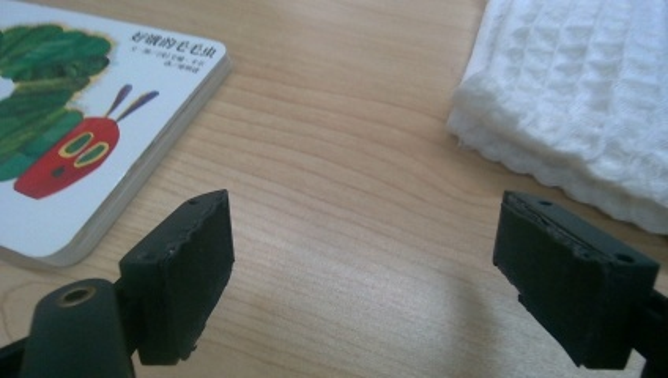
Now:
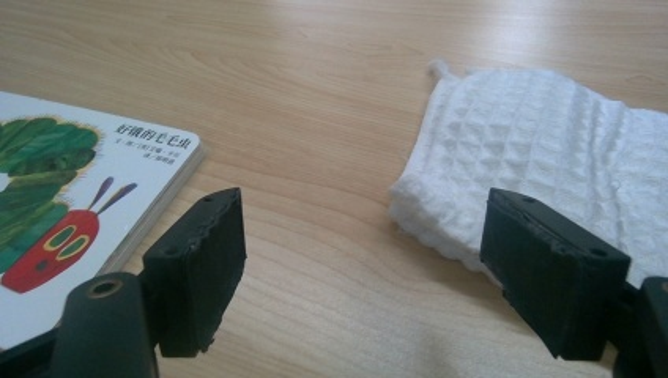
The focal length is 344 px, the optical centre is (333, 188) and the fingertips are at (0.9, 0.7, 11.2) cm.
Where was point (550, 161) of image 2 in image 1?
[650, 59]
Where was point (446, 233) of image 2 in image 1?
[528, 135]
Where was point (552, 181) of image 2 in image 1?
[654, 80]
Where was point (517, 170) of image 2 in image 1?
[605, 72]
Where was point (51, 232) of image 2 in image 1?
[66, 138]
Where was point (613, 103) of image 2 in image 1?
out of view
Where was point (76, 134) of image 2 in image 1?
[86, 41]
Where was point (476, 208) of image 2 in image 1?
[556, 113]
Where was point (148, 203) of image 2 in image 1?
[172, 113]
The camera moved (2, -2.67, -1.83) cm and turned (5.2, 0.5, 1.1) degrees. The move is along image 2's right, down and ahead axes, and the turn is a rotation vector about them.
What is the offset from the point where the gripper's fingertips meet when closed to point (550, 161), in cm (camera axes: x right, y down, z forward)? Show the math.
Match in image 1: (650, 59)
Lens distortion: small
With the camera's turn undone = (650, 59) rotated by (-5.2, -0.5, -1.1) degrees = (633, 89)
Shift in x = 633 - 550 = 83 px
Pixels from centre = 633 - 333 = 300 px
Depth = (focal length * move right - pixels from centre * move ahead) / shift = (344 * 2 - 300 * (-1.83)) / 83 = (688 - (-549)) / 83 = 1237 / 83 = 14.9 cm
Right of the camera = (x - centre x) * depth / focal length = (550 - 333) * 14.9 / 344 = 9.4 cm
Down from the camera = (y - centre y) * depth / focal length = (161 - 188) * 14.9 / 344 = -1.2 cm
Offset = (right, down, depth) - fingertips = (9.4, -1.2, 14.9) - (0.9, 0.7, 11.2) = (8.5, -1.9, 3.7) cm
If I closed now, would that point be between the fingertips? no
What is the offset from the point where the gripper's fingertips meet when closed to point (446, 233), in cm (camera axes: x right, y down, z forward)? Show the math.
Match in image 1: (528, 135)
Lens distortion: small
With the camera's turn undone = (528, 135) rotated by (-5.2, -0.5, -1.1) degrees = (521, 163)
Shift in x = 521 - 446 = 75 px
Pixels from centre = 521 - 333 = 188 px
Depth = (focal length * move right - pixels from centre * move ahead) / shift = (344 * 2 - 188 * (-1.83)) / 75 = (688 - (-344.04)) / 75 = 1032.04 / 75 = 13.8 cm
Right of the camera = (x - centre x) * depth / focal length = (446 - 333) * 13.8 / 344 = 4.5 cm
Down from the camera = (y - centre y) * depth / focal length = (233 - 188) * 13.8 / 344 = 1.8 cm
Offset = (right, down, depth) - fingertips = (4.5, 1.8, 13.8) - (0.9, 0.7, 11.2) = (3.6, 1.1, 2.6) cm
If I closed now, would that point be between the fingertips? no
